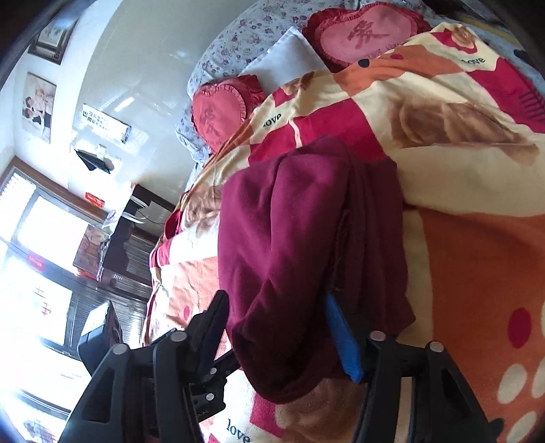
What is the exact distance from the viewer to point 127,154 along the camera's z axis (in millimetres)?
1330

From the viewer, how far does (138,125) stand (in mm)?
1116

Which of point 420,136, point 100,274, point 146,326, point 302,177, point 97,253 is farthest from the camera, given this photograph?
point 97,253

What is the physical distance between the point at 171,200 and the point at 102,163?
82.4 cm

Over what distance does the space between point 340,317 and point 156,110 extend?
155.6 centimetres

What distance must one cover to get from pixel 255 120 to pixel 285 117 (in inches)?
4.54

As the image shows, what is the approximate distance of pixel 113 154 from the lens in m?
1.30

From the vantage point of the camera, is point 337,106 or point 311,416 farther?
point 337,106

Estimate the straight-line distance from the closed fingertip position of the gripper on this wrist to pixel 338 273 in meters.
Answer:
0.04

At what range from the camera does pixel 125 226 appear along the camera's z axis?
1.46 metres

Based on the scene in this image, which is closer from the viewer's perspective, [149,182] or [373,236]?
[373,236]

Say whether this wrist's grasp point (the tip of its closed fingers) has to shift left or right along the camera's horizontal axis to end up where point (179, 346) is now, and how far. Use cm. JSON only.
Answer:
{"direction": "left", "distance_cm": 3.8}

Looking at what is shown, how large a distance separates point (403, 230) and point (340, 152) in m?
0.10

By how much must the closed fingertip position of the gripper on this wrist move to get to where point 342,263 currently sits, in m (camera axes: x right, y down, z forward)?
(0.044, -0.022, 0.004)

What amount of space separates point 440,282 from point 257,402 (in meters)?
0.24

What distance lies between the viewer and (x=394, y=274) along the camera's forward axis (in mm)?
139

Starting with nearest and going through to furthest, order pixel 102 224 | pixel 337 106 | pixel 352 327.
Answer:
pixel 352 327 → pixel 337 106 → pixel 102 224

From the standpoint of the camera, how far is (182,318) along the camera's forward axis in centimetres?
41.7

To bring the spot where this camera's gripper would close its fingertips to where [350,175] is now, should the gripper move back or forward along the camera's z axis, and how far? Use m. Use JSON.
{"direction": "forward", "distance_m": 0.029}

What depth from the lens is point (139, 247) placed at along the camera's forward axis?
2.26 m

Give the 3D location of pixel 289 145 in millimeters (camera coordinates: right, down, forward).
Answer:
(30, -182, 369)

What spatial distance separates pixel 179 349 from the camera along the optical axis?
0.219 ft

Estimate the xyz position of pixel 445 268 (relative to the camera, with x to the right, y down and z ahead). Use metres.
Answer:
(0.148, 0.023, 0.135)

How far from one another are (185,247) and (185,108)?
834 mm

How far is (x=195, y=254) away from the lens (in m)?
0.41

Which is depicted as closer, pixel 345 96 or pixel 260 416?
pixel 260 416

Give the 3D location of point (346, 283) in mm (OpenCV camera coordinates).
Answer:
(46, 27, 127)
